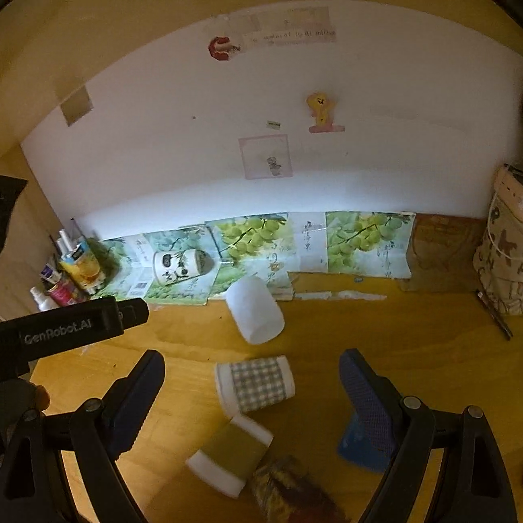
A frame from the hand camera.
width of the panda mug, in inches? 2.2
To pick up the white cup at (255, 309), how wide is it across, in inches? 2.6
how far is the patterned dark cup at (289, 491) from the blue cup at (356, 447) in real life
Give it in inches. 3.1
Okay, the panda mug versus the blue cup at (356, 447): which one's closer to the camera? blue cup
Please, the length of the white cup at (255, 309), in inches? 3.9
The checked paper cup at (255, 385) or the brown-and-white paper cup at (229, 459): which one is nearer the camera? brown-and-white paper cup
